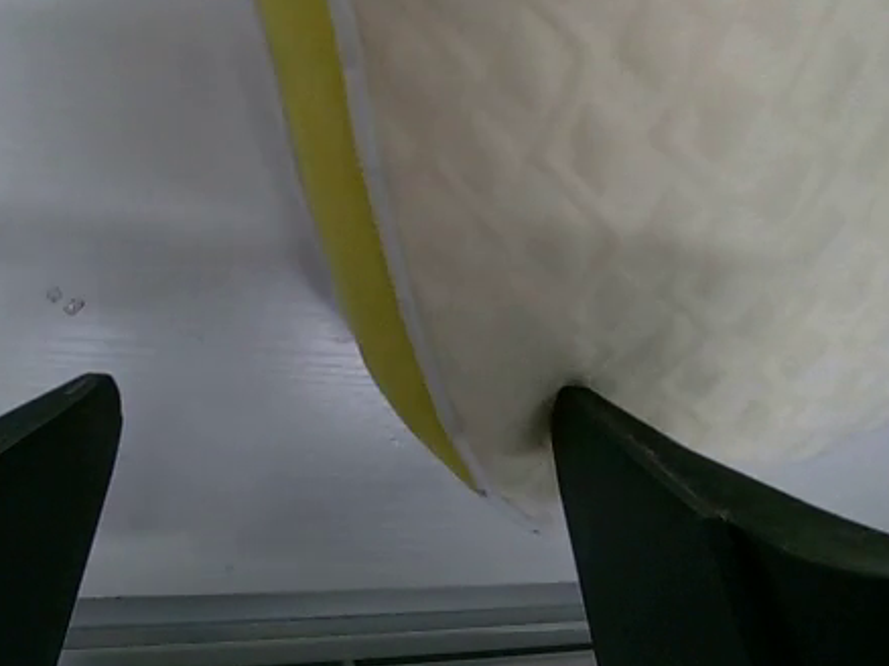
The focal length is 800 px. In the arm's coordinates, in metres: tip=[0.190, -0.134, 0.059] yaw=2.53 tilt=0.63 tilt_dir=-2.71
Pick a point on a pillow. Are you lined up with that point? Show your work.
Pillow: at (689, 120)
Spot straight below the gripper: (264, 311)
Error right in the image ≈ 0.061 m
Error up in the image ≈ 0.050 m
Image right, in the arm's axes = (cos(yaw), sin(yaw)) = (cos(2.53), sin(2.53)) = (-0.819, 0.574)
Image up, in the arm's axes = (-sin(yaw), cos(yaw)) = (-0.574, -0.819)
Move = error right · image right + error up · image up = 0.061 · (-0.819, 0.574) + 0.050 · (-0.574, -0.819) = (-0.079, -0.006) m
Target = tip + move = (0.190, -0.134) + (-0.079, -0.006) = (0.111, -0.140) m
Length of the move = √((-0.079)² + (-0.006)²) = 0.079 m
Lined up (within 0.02 m)? 0.079 ≥ 0.02, so no
